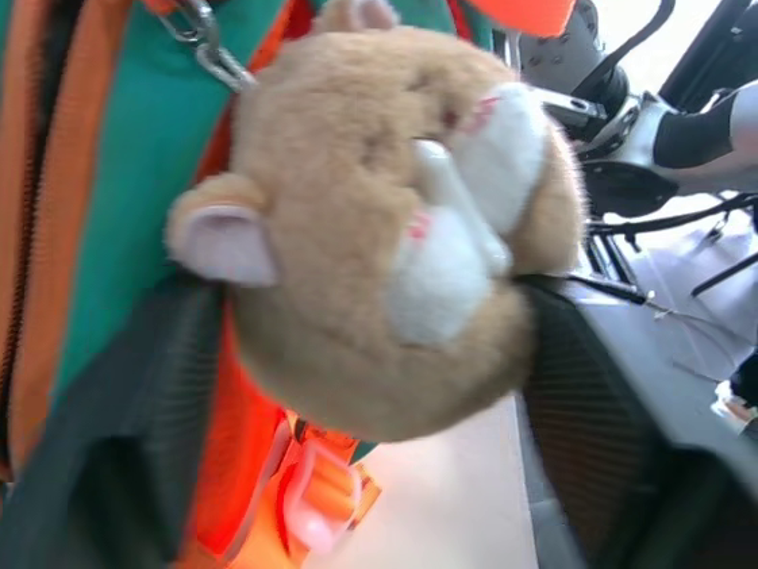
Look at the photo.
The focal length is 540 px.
### What's the actual width across the tan plush hamster toy? No need to be exact.
0.06 m

